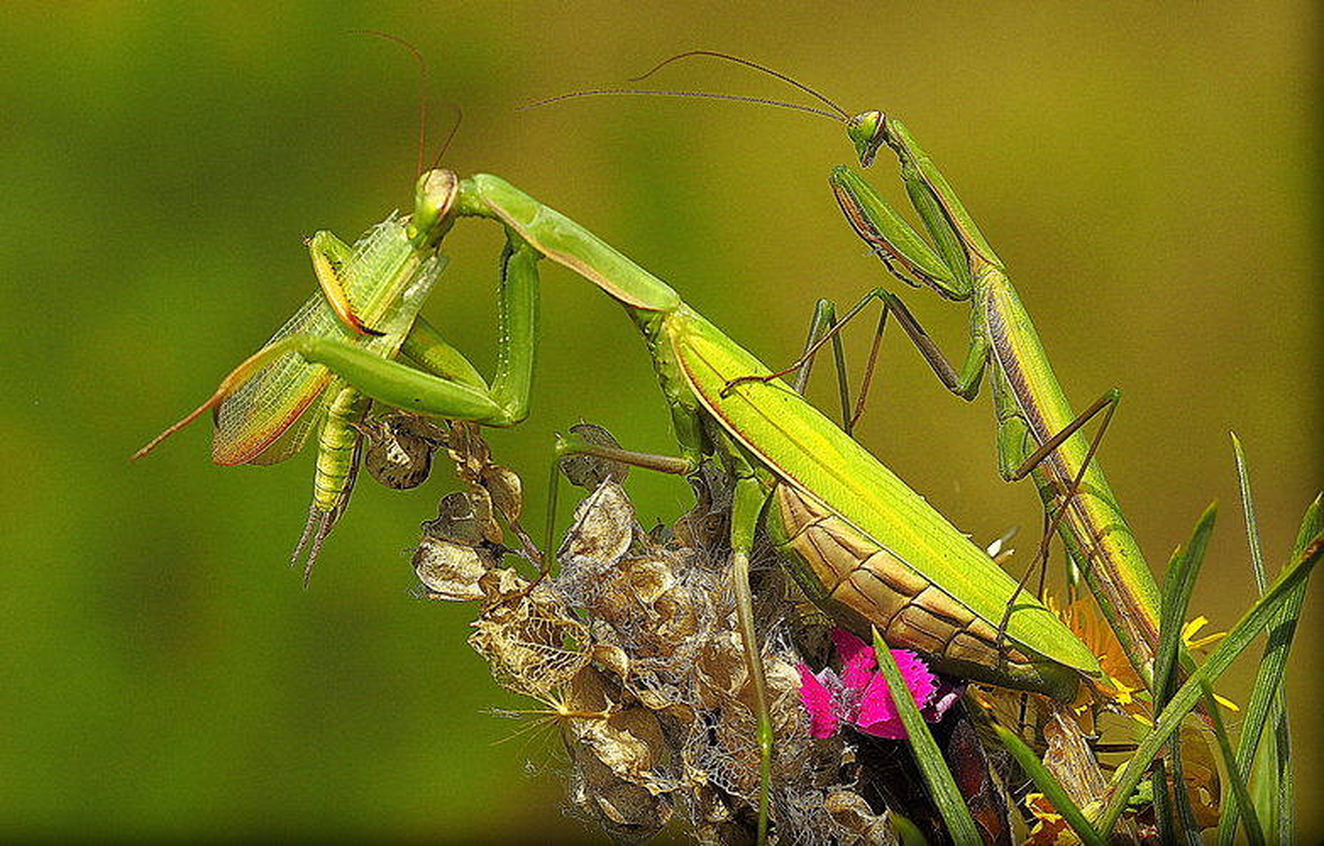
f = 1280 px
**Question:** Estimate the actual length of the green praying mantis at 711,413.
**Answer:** 64mm

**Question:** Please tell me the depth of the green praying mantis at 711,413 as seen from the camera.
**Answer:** 98mm

